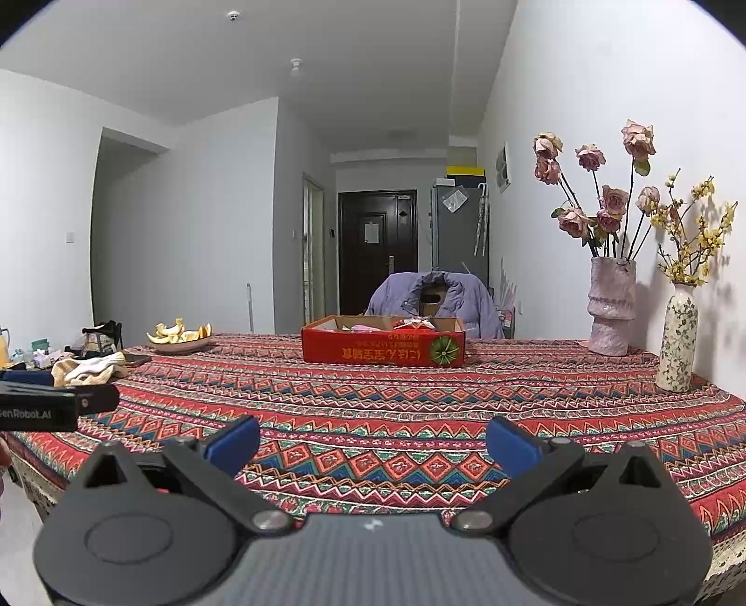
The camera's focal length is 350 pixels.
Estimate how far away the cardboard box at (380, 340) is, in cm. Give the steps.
True size ≈ 32.2 cm
Edge pixels: (301, 339), (465, 343)
Size in pixels = √((465 − 301)² + (343 − 339)²) = 164 px
Depth = focal length × true size ÷ size in pixels = 350 × 32.2 ÷ 164 = 68.7 cm
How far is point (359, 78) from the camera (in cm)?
245.8
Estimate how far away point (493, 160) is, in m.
2.623
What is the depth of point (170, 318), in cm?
326.2
